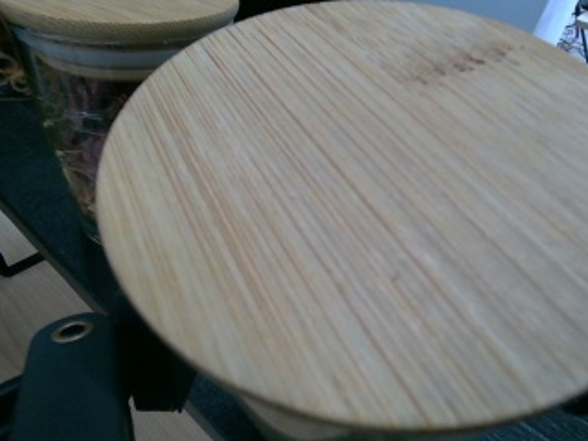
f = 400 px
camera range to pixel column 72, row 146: 12 centimetres
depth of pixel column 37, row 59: 11 centimetres
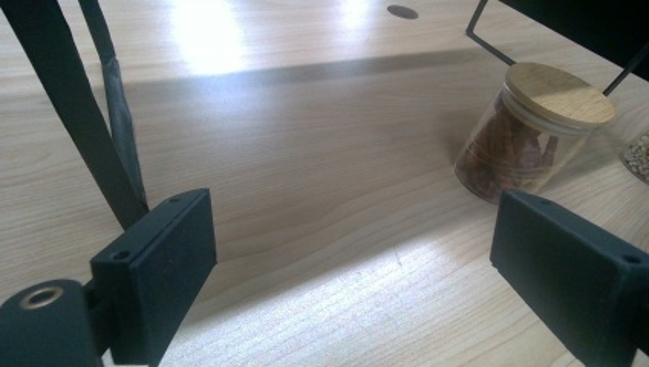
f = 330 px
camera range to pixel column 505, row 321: 16 centimetres
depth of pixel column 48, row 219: 16 centimetres
